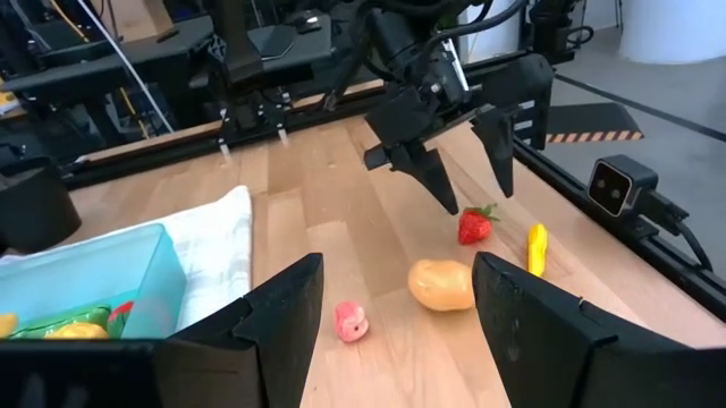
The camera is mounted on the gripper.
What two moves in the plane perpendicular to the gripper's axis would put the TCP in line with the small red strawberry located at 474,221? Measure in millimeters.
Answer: Aligning the claw with the small red strawberry located at 474,221 in the tool frame takes 92 millimeters to the right and 76 millimeters down.
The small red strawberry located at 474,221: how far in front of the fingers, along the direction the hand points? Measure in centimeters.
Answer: 22.9 centimeters from the fingertips.
